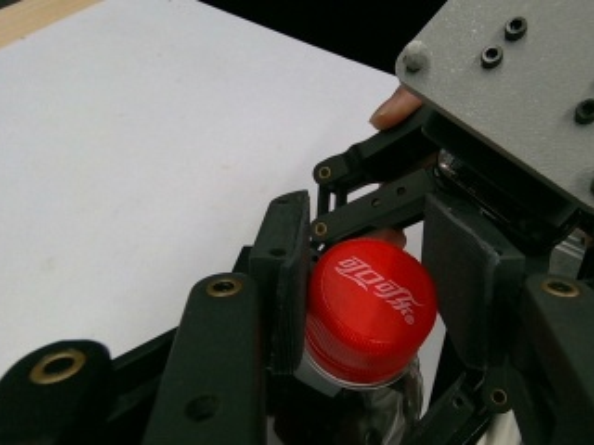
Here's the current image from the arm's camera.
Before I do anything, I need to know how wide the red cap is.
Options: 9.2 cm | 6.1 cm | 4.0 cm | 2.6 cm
2.6 cm
